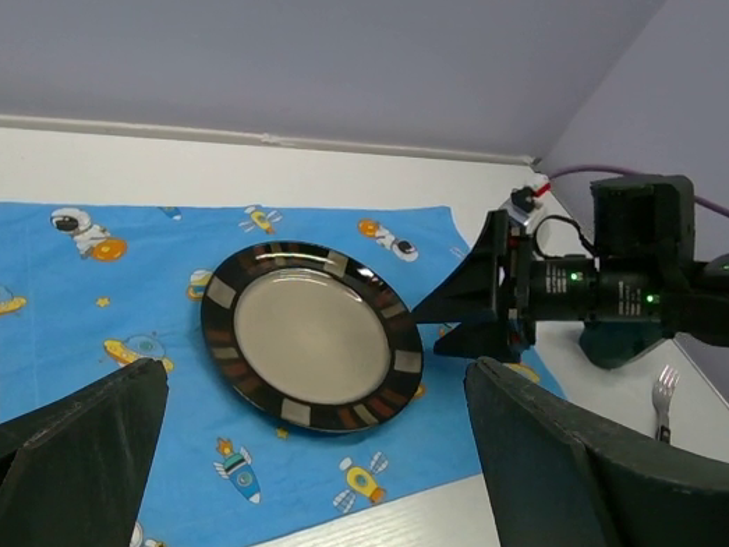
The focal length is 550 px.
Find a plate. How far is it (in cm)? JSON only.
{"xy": [312, 338], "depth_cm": 53.5}
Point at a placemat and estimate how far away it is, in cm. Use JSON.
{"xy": [99, 288], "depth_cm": 48.8}
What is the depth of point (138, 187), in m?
0.590
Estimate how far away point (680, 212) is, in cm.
40.9
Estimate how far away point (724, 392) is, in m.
0.779
